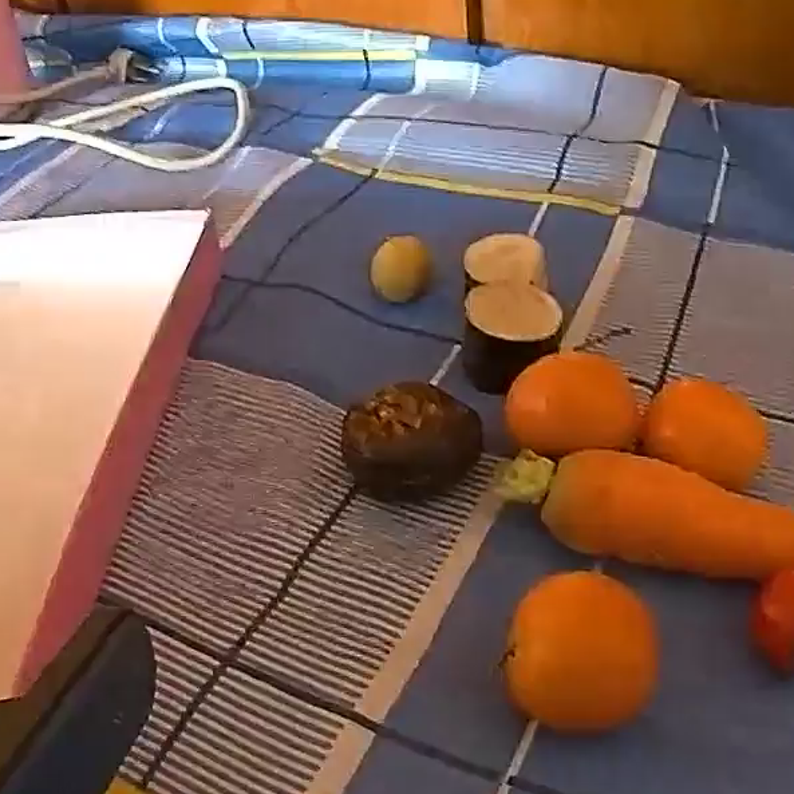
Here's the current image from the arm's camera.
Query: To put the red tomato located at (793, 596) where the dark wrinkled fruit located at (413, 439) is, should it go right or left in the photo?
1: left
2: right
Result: 1
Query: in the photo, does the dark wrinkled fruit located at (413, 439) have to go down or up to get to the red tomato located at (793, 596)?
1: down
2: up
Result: 1
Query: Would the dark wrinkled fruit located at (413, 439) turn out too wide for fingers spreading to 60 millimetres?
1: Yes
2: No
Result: 2
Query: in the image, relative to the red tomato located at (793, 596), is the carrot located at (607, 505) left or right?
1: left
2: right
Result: 1
